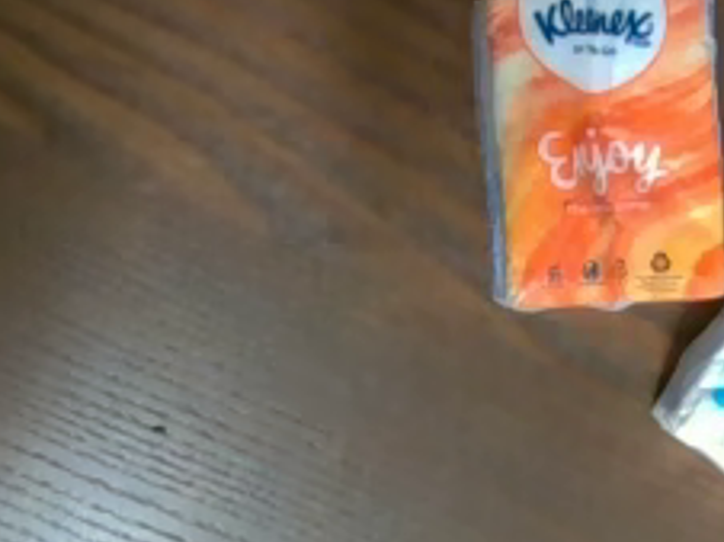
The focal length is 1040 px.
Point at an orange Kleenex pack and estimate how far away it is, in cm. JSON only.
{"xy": [597, 30], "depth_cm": 23.0}
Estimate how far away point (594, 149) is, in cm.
23.1
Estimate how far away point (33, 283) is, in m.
0.252
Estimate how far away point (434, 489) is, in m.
0.265
